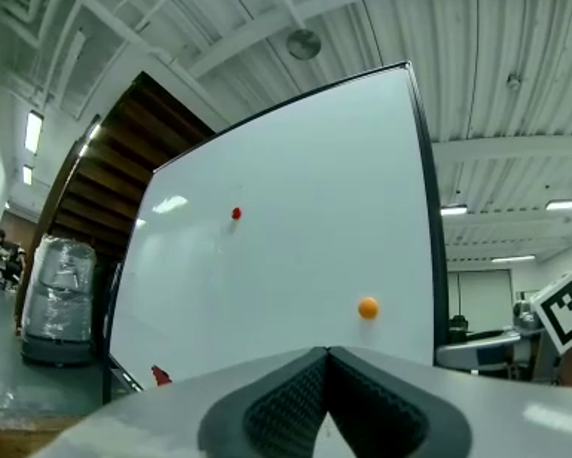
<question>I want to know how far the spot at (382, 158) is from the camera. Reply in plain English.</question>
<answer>From the viewpoint of this photo, the spot at (382, 158) is 36.5 cm away.</answer>
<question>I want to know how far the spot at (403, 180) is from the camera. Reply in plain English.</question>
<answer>From the viewpoint of this photo, the spot at (403, 180) is 33.2 cm away.</answer>
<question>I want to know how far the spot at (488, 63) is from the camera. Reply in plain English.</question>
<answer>From the viewpoint of this photo, the spot at (488, 63) is 103.3 cm away.</answer>
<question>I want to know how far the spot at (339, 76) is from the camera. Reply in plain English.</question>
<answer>From the viewpoint of this photo, the spot at (339, 76) is 155.7 cm away.</answer>
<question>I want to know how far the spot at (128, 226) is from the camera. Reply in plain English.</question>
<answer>From the viewpoint of this photo, the spot at (128, 226) is 275.9 cm away.</answer>
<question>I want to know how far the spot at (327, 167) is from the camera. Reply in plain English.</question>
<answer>From the viewpoint of this photo, the spot at (327, 167) is 42.2 cm away.</answer>
